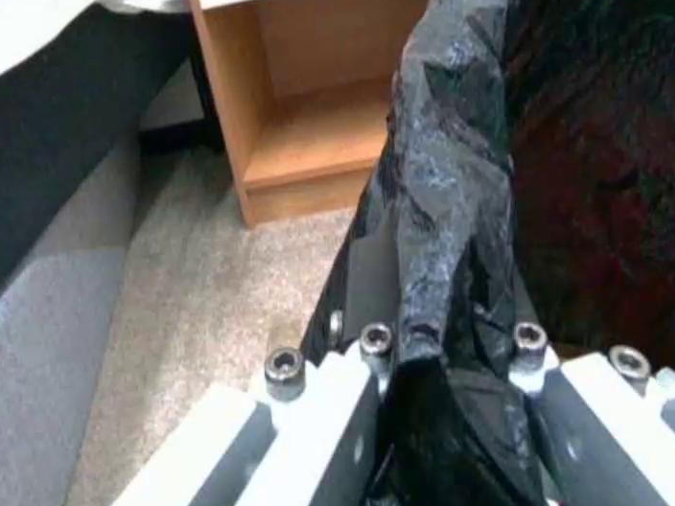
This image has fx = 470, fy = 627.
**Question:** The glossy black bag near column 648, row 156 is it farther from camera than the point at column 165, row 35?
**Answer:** no

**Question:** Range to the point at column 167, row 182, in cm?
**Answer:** Close to 99.4 cm.

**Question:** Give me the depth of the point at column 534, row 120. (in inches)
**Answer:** Estimated at 7.0 in.

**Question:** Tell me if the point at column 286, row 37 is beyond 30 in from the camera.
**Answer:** yes

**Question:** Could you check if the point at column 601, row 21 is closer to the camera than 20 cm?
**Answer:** yes

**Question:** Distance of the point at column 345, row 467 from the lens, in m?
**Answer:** Roughly 0.080 m from the viewpoint.

